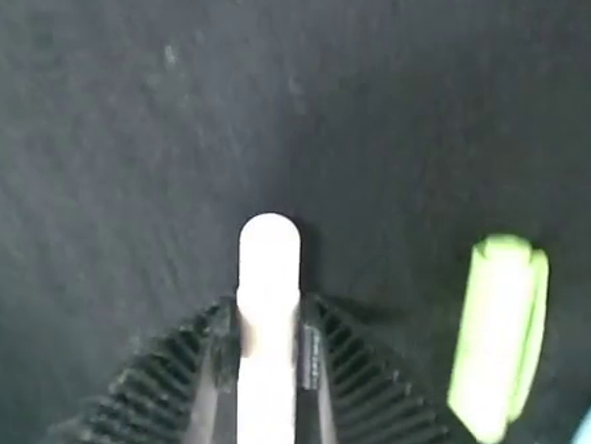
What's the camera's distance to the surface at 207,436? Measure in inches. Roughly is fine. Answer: 4
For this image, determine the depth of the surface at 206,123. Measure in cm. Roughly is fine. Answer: 11
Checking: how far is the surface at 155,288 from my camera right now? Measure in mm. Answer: 125
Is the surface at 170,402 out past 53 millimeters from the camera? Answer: Yes.
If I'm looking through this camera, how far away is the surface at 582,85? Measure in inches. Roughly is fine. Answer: 4
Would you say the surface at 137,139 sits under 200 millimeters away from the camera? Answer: Yes.
